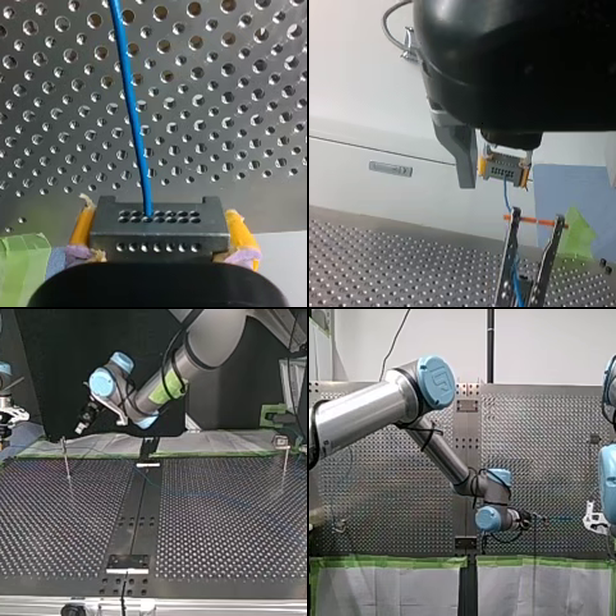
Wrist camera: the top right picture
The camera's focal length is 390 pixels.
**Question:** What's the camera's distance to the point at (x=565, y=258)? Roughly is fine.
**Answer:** 62 cm, roughly.

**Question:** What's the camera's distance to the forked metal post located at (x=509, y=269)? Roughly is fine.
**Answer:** 24 cm, roughly.

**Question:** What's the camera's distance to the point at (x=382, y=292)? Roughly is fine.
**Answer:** 44 cm, roughly.

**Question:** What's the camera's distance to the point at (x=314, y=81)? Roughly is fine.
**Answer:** 137 cm, roughly.

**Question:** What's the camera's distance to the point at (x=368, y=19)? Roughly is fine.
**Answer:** 133 cm, roughly.

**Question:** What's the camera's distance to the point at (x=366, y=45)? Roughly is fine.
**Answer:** 134 cm, roughly.

